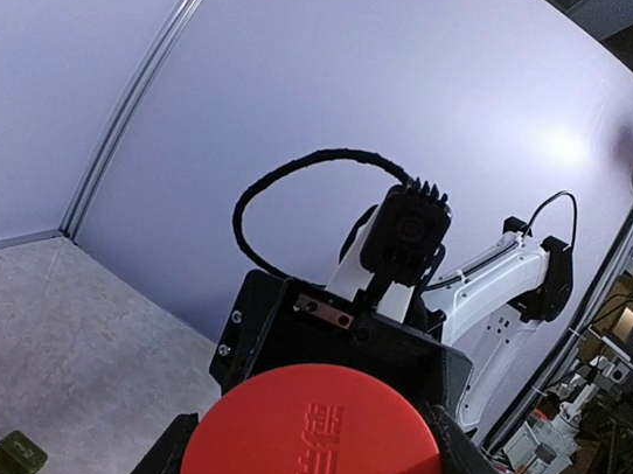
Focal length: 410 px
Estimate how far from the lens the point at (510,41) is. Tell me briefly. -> Maybe 69.0cm.
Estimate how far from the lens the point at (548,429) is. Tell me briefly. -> Roughly 84.0cm.
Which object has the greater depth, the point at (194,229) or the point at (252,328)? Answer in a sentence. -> The point at (194,229) lies farther out.
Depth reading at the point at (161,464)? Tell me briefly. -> 6.9cm, roughly.
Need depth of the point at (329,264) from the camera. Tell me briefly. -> Maybe 76.3cm.
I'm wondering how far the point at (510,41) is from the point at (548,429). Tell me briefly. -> About 89.5cm, straight-line.
